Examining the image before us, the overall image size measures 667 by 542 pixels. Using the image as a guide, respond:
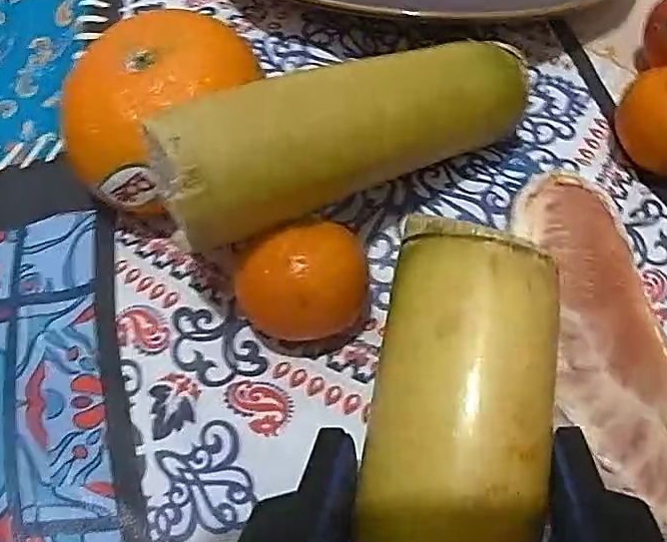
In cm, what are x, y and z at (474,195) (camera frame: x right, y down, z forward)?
(4.1, -2.2, 17.5)

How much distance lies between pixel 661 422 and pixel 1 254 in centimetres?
18.9

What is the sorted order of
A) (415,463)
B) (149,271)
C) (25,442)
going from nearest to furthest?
(415,463), (25,442), (149,271)

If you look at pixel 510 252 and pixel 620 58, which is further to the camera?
pixel 620 58

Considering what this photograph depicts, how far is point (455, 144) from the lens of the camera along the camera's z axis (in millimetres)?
162

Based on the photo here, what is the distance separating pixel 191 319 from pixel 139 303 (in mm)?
16

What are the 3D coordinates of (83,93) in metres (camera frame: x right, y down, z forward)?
(-0.071, -0.048, 0.156)

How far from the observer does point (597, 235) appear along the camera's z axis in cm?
15.3

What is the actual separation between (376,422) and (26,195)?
14.5 centimetres

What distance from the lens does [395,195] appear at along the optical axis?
0.176 metres

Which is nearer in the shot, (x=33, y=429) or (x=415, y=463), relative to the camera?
(x=415, y=463)

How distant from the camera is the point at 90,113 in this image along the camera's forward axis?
0.154m

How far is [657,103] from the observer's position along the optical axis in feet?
0.527

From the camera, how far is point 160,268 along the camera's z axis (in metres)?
0.168

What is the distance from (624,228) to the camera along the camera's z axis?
0.164 meters

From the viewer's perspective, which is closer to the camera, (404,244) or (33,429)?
(404,244)

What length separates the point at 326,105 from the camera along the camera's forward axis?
138mm

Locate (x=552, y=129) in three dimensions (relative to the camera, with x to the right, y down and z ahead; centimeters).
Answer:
(7.0, -4.7, 18.8)

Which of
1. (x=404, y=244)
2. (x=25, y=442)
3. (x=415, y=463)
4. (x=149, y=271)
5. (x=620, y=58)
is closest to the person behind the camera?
(x=415, y=463)

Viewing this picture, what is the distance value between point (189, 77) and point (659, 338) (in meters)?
0.139

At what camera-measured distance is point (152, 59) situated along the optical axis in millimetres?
154

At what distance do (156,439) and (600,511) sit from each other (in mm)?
104

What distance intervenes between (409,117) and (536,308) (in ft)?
0.214
